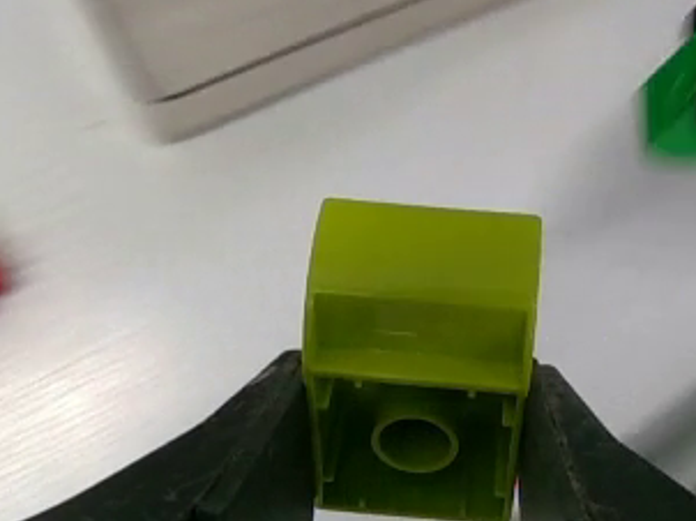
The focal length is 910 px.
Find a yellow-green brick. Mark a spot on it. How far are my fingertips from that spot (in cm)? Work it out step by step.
Where the fingertips would meet: pixel (417, 377), depth: about 14.9 cm
Yellow-green brick: pixel (420, 340), depth: about 13.0 cm
Forward = object depth - fingertip depth = 13.0 - 14.9 = -1.9 cm
Right of the fingertips: about 0.1 cm
Down from the fingertips: about -0.7 cm
Distance = sqrt(forward^2 + right^2 + down^2) = sqrt((-1.9)^2 + 0.1^2 + (-0.7)^2) = 2.0 cm
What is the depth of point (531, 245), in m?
0.131
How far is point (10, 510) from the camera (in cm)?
35.3
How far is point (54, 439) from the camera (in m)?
0.361
